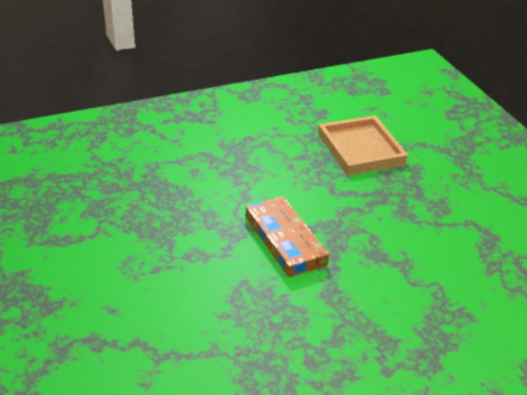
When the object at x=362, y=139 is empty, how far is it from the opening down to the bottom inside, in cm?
1.1 cm
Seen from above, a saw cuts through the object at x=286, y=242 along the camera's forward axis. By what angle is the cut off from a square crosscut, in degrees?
64°
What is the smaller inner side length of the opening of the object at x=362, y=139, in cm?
7.6 cm
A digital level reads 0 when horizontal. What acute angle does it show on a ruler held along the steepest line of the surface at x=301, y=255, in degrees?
2°
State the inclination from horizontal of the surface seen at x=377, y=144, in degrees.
1°
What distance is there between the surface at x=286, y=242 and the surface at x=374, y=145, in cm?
25.7 cm
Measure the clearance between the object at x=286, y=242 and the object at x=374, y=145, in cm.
11.3 cm
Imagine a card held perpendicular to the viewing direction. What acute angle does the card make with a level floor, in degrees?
52°
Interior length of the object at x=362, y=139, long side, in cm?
9.0 cm
